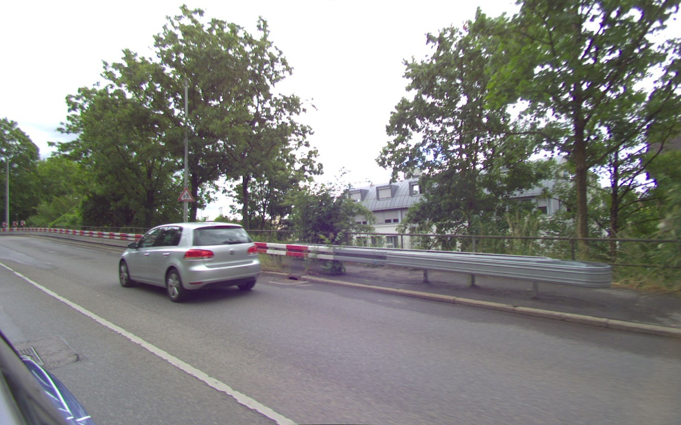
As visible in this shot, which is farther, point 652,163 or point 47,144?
point 47,144

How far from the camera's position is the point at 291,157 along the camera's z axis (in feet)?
90.2

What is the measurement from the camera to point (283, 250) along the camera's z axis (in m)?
6.25

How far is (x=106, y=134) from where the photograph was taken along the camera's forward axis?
77.2ft

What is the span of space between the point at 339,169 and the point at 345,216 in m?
1.55

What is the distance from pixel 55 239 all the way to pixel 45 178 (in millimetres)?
33495

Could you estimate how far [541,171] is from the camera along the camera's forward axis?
1755cm

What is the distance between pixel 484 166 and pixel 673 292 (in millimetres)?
12447

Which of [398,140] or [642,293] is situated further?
[398,140]

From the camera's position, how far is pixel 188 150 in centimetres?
2027

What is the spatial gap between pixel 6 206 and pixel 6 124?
11.7 meters

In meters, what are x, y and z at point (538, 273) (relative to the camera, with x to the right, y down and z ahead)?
(3.33, 0.99, 5.78)

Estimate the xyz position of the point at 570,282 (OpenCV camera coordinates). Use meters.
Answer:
(3.66, 1.07, 5.50)

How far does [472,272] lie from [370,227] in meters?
6.07

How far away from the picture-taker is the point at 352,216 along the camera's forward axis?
12631 mm

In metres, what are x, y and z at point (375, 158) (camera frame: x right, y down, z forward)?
(2.32, -2.98, 20.52)

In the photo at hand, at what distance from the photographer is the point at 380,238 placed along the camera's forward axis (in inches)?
497

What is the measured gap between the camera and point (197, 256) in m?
5.97

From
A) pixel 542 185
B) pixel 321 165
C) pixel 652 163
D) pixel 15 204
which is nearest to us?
pixel 652 163

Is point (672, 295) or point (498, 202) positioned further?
point (498, 202)

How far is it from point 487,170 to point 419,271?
12848mm

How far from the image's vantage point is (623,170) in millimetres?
14702

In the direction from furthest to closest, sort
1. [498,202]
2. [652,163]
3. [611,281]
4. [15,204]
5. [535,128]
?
[15,204], [498,202], [652,163], [535,128], [611,281]
